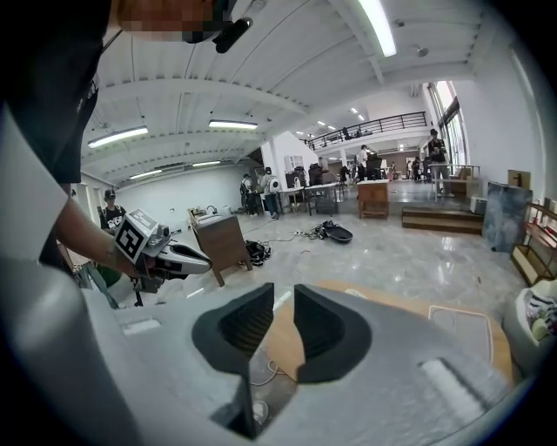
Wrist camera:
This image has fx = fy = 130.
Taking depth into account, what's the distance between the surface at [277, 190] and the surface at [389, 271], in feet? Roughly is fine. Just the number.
12
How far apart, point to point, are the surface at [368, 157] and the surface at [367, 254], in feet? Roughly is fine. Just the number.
9
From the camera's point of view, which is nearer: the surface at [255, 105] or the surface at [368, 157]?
surface at [255, 105]
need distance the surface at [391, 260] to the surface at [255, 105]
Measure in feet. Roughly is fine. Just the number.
12
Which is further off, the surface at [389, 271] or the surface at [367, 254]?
surface at [367, 254]
